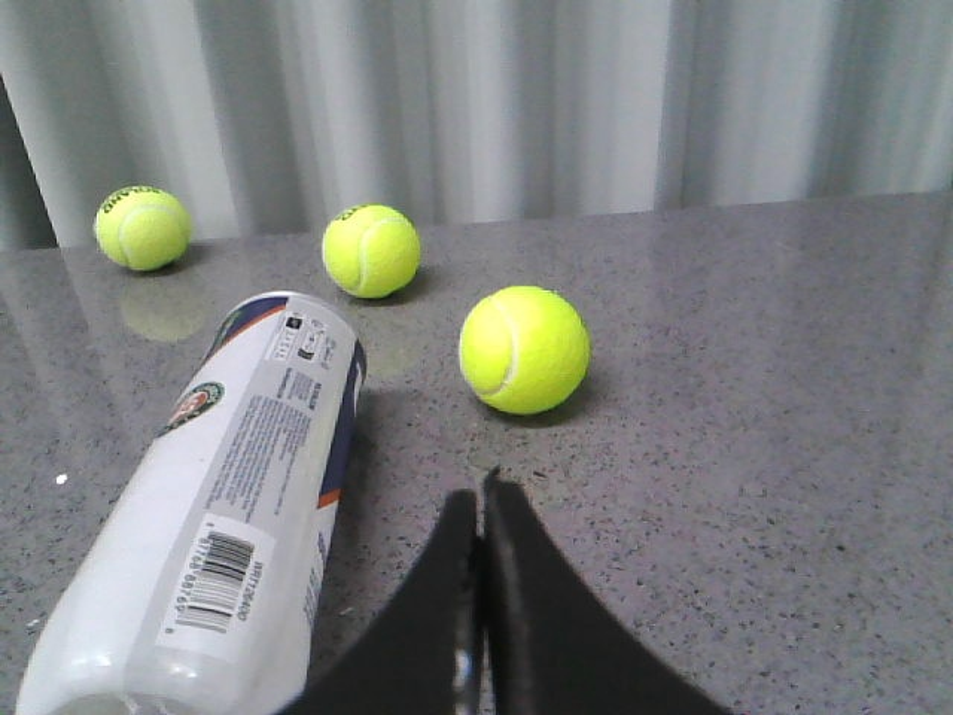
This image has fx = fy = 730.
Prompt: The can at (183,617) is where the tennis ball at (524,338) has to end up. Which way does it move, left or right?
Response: Left

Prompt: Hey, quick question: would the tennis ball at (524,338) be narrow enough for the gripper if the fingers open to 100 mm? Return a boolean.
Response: True

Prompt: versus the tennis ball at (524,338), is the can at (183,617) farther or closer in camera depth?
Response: Closer

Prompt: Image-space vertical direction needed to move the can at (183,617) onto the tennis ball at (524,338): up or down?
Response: Up

